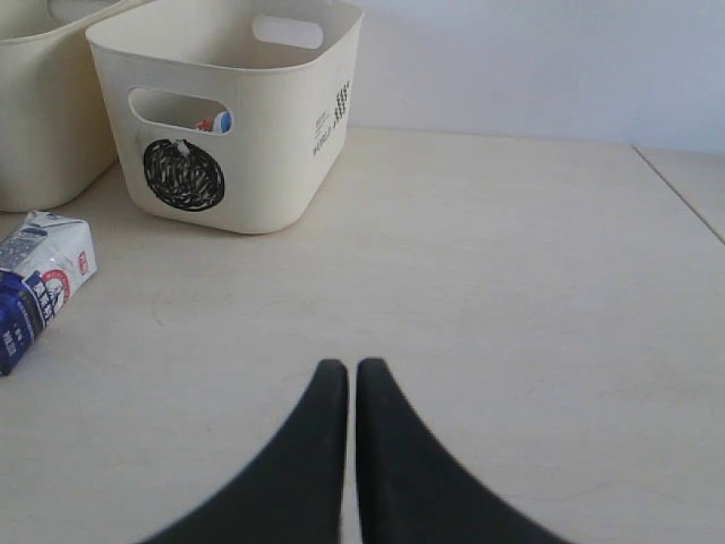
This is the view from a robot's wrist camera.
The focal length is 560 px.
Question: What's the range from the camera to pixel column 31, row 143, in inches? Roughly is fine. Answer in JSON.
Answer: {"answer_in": 17}

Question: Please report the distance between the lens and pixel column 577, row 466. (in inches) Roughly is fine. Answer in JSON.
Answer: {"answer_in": 12}

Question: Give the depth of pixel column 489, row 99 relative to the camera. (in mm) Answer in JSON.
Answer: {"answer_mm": 644}

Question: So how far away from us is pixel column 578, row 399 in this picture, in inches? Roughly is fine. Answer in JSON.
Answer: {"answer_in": 14}

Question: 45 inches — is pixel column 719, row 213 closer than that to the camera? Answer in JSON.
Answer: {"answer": true}

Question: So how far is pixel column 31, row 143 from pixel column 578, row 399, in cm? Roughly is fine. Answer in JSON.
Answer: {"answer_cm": 43}

